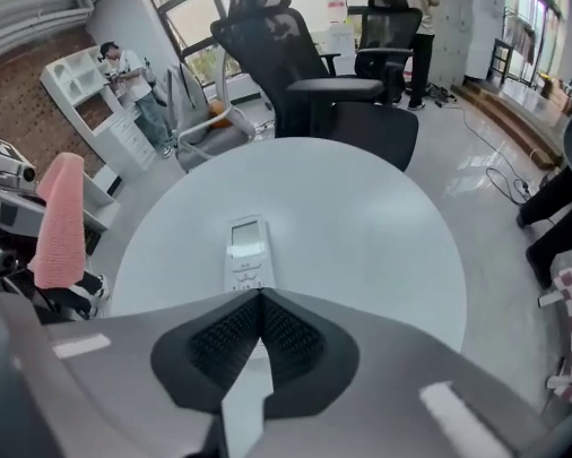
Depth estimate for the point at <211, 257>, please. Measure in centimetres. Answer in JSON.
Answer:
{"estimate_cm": 22.1}
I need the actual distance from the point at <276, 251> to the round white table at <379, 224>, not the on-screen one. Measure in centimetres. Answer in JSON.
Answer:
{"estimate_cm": 13.4}
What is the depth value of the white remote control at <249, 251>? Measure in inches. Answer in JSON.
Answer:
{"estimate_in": 7.9}
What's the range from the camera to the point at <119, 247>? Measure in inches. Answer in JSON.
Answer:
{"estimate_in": 43.8}
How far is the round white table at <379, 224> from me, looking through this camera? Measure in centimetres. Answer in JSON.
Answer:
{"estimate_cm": 20.9}
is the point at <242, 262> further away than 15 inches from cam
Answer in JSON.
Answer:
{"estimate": false}
